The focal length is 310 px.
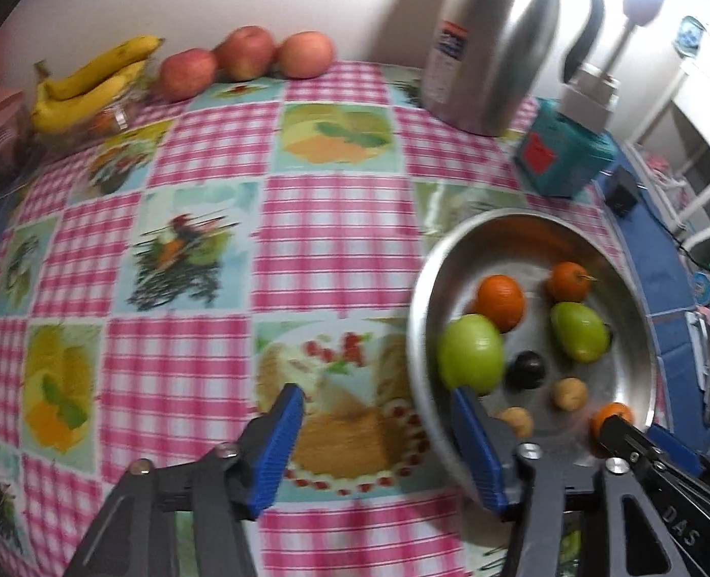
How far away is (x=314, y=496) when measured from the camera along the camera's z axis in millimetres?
152

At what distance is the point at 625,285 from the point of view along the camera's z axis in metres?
0.20

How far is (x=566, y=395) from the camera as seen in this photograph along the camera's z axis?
0.17m

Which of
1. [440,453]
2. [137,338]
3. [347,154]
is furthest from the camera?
[347,154]

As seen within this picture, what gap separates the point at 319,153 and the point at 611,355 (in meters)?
0.32

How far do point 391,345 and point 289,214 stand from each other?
0.12m

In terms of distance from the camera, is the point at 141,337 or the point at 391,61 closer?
the point at 141,337

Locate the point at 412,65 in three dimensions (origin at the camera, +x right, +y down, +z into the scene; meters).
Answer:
(0.077, -0.328, 0.368)

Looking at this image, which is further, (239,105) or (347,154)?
(239,105)

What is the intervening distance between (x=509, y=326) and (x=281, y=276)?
0.16 m

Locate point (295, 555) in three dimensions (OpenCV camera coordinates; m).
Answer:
(-0.039, 0.156, 0.132)

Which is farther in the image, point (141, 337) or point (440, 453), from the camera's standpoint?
point (141, 337)

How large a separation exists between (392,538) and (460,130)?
0.38 meters

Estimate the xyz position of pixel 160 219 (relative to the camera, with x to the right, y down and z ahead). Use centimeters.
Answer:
(-16.4, -6.0, 22.3)

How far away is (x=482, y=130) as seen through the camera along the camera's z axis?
0.990 feet

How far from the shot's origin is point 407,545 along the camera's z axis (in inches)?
5.46

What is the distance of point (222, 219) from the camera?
0.23 m

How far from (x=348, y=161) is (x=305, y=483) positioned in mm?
249

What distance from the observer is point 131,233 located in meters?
0.22

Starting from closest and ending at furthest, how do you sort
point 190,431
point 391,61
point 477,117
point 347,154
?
point 190,431
point 347,154
point 477,117
point 391,61

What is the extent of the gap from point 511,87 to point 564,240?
17.7 centimetres

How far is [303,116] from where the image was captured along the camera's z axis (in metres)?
0.28

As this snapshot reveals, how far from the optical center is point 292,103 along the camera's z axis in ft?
0.97
